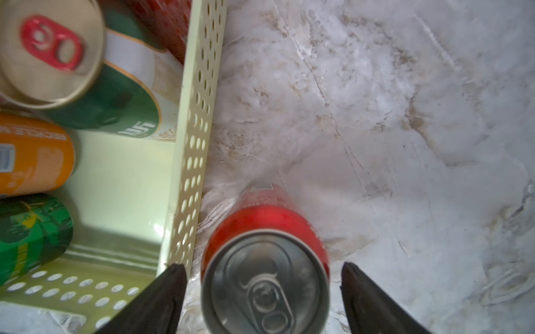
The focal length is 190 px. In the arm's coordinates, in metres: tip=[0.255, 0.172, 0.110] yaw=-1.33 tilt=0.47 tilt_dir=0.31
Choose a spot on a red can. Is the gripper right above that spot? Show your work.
Red can: pixel (264, 266)
Going straight down, the gripper lands at: (264, 273)
Offset right in the picture ~ 0.000 m
Offset up in the picture ~ 0.010 m
Picture right, in the arm's axes = (cos(yaw), sin(yaw)) = (cos(-1.33), sin(-1.33)) = (0.238, -0.971)
Picture up, in the arm's axes = (-sin(yaw), cos(yaw)) = (0.971, 0.238)
Move = offset right * picture right + offset up * picture up = 0.000 * (0.238, -0.971) + 0.010 * (0.971, 0.238) = (0.010, 0.002) m
Goal = tip + move = (0.255, 0.172) + (0.010, 0.002) = (0.265, 0.174) m
Length of the move = sqrt(0.010**2 + 0.002**2) = 0.010 m
Lined up (within 0.02 m)? 0.010 < 0.02, so yes
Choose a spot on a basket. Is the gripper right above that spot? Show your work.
Basket: pixel (88, 283)
Going straight down, the gripper lands at: (264, 273)
Offset right in the picture ~ -0.164 m
Offset up in the picture ~ -0.051 m
Picture right, in the arm's axes = (cos(yaw), sin(yaw)) = (cos(-1.33), sin(-1.33)) = (0.238, -0.971)
Picture up, in the arm's axes = (-sin(yaw), cos(yaw)) = (0.971, 0.238)
Move = offset right * picture right + offset up * picture up = -0.164 * (0.238, -0.971) + (-0.051) * (0.971, 0.238) = (-0.089, 0.147) m
Goal = tip + move = (0.255, 0.172) + (-0.089, 0.147) = (0.166, 0.319) m
Length of the move = sqrt((-0.089)**2 + 0.147**2) = 0.172 m
Lined up (within 0.02 m)? 0.172 >= 0.02, so no
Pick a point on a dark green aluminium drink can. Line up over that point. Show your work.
Dark green aluminium drink can: pixel (47, 232)
Going straight down, the gripper lands at: (264, 273)
Offset right in the picture ~ -0.192 m
Offset up in the picture ~ -0.005 m, after correcting for the viewing angle (in raw pixels, the point is above the landing spot)
Picture right, in the arm's axes = (cos(yaw), sin(yaw)) = (cos(-1.33), sin(-1.33)) = (0.238, -0.971)
Picture up, in the arm's axes = (-sin(yaw), cos(yaw)) = (0.971, 0.238)
Move = offset right * picture right + offset up * picture up = -0.192 * (0.238, -0.971) + (-0.005) * (0.971, 0.238) = (-0.051, 0.185) m
Goal = tip + move = (0.255, 0.172) + (-0.051, 0.185) = (0.204, 0.357) m
Length of the move = sqrt((-0.051)**2 + 0.185**2) = 0.192 m
Lined up before the move (within 0.02 m)? 0.192 >= 0.02, so no
